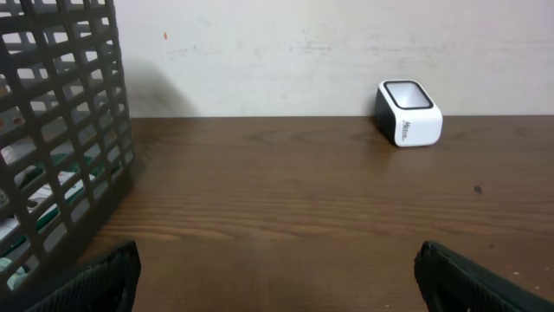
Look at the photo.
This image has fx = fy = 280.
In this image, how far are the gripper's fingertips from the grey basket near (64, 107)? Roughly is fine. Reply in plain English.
Distance from the fingertips to the grey basket near (64, 107): 0.27 m.
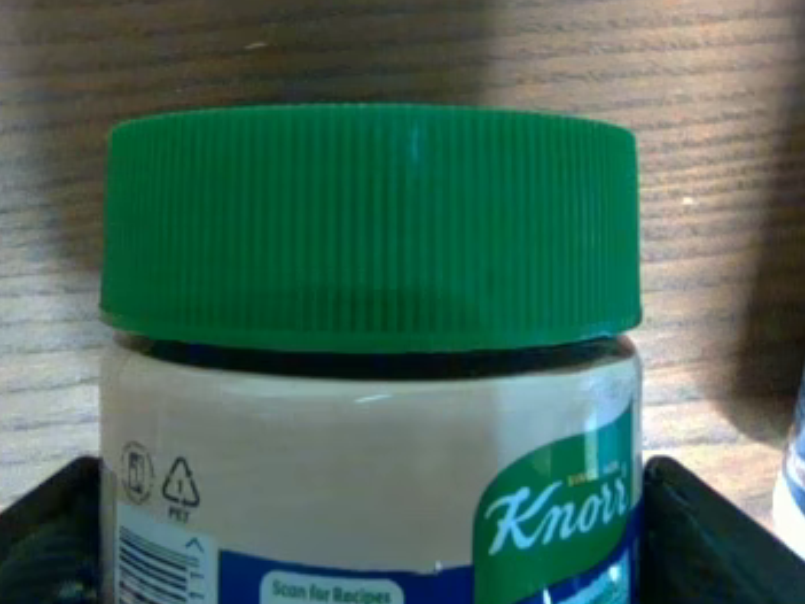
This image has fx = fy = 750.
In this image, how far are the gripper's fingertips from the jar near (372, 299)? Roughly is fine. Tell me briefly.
Distance from the fingertips to the jar near (372, 299): 0.04 m.
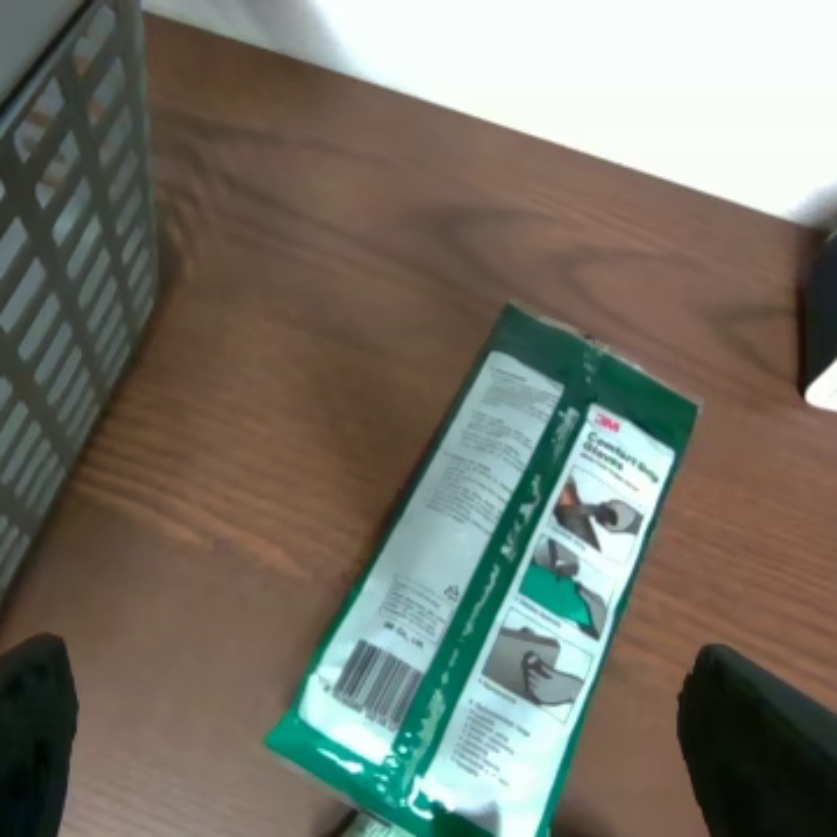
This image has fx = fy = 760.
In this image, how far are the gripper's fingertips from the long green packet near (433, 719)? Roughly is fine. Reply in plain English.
Distance from the fingertips to the long green packet near (433, 719): 0.29 m.
